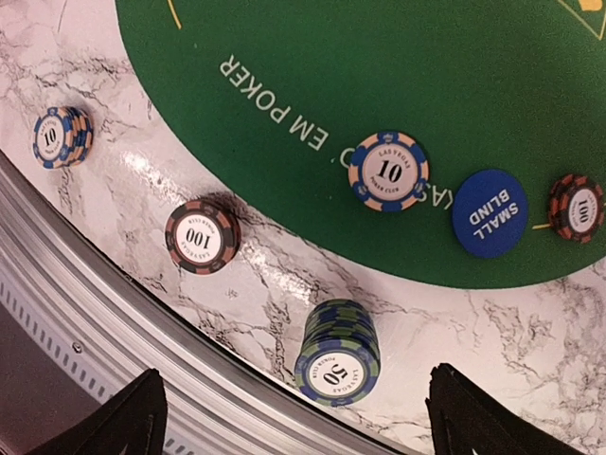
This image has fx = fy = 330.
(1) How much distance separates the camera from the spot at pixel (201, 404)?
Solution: ~21.2 cm
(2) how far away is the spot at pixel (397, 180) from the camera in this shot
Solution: ~15.6 cm
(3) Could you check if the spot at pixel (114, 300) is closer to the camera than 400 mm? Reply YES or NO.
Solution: YES
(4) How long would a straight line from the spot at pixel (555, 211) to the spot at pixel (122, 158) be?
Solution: ~26.1 cm
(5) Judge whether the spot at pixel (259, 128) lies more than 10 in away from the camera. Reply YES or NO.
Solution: NO
